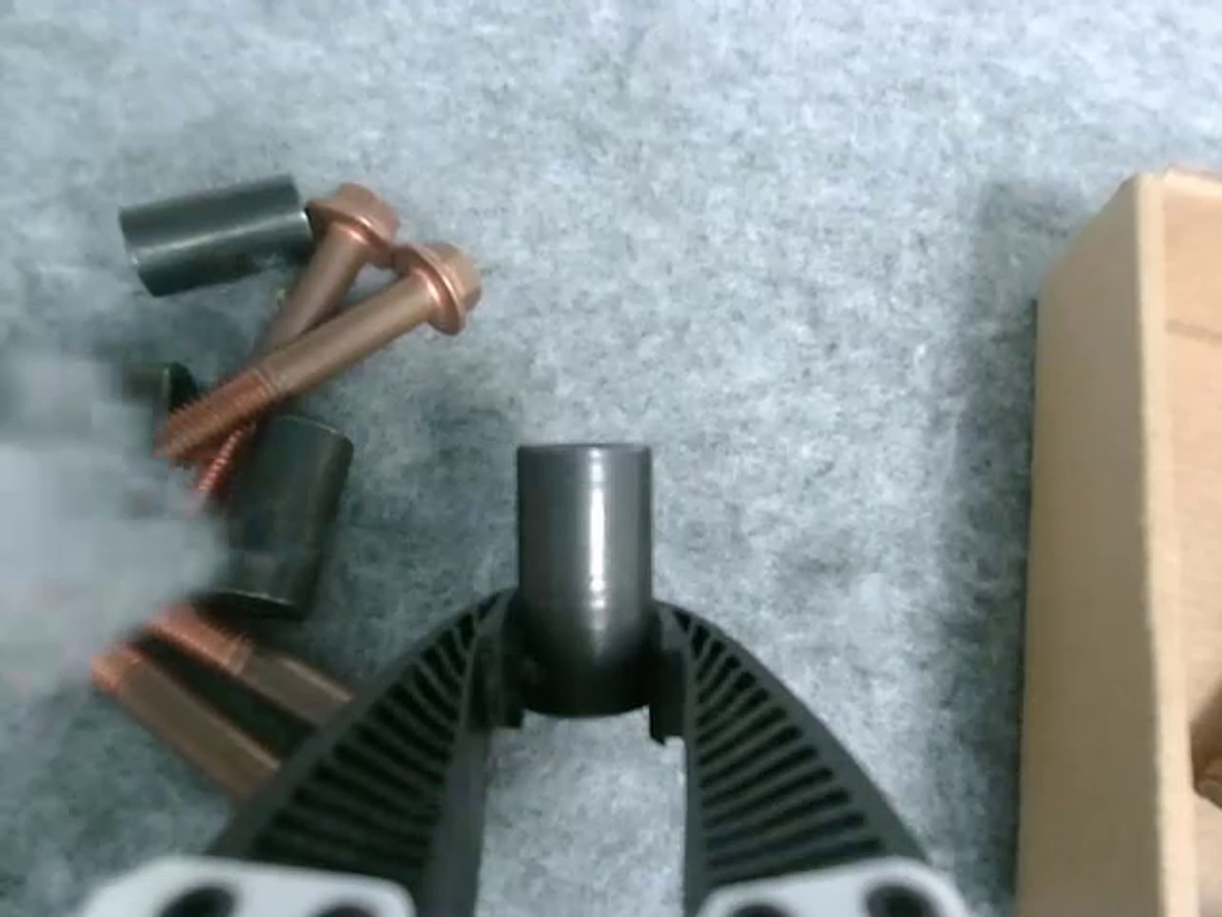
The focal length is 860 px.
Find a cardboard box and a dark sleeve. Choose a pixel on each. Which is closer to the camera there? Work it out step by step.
Cardboard box: at (1117, 575), depth ≈ 14.8 cm
Dark sleeve: at (583, 554), depth ≈ 11.4 cm
Depths: 11.4 < 14.8
Closer to the camera: dark sleeve
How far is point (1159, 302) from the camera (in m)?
0.161
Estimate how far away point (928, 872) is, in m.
0.076
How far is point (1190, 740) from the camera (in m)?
0.167
